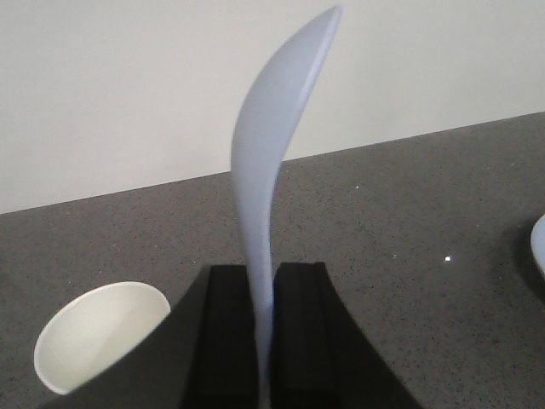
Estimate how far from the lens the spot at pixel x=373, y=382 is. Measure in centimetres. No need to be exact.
about 7 centimetres
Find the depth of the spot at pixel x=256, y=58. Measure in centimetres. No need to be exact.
about 63 centimetres
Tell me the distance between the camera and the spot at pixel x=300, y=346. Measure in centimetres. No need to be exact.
about 8 centimetres
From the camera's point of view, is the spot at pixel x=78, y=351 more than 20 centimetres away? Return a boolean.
true
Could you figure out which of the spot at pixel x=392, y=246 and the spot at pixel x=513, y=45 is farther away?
the spot at pixel x=513, y=45
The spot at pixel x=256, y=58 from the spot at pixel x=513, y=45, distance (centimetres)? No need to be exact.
about 43 centimetres
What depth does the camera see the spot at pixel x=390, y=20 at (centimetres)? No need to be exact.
about 64 centimetres
